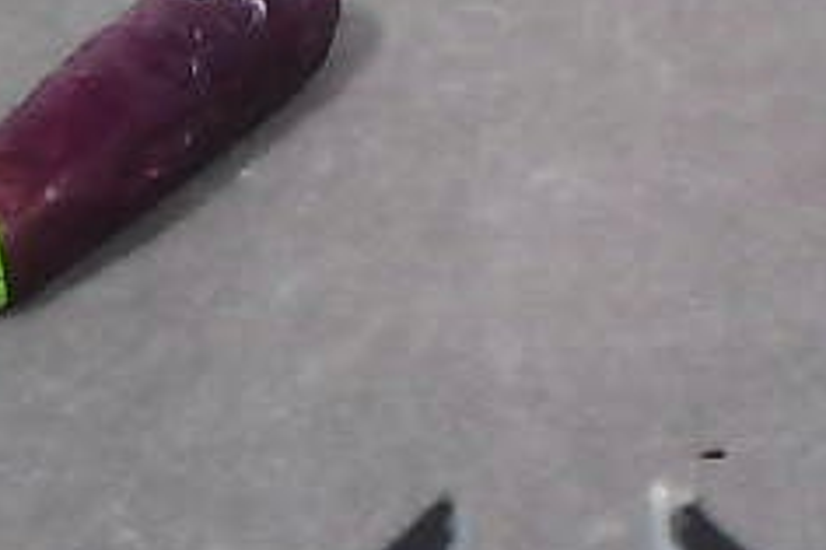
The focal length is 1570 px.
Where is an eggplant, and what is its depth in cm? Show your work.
Pixel: (225, 33)
Opposite edges: (40, 86), (148, 205)
Span in pixels = √((148 − 40)² + (205 − 86)²) = 161 px
Actual span ≈ 3.6 cm
Distance = focal length × actual span / span in pixels = 1570 × 3.6 / 161 = 35.1 cm
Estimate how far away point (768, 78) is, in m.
0.444
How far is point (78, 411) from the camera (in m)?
0.318
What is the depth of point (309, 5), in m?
0.415
